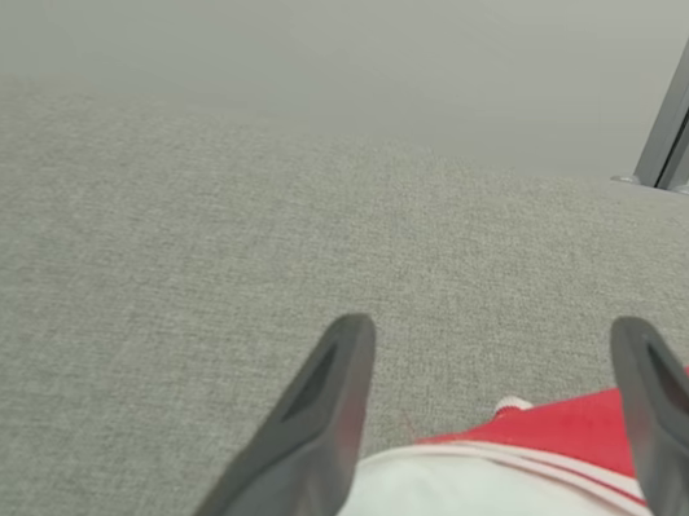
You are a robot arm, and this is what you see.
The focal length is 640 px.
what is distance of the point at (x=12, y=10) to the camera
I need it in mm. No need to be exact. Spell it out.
six hundred eighty-nine millimetres
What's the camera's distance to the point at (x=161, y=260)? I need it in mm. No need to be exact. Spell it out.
two hundred forty-seven millimetres
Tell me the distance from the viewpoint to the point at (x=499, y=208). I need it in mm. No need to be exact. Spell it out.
three hundred eight millimetres
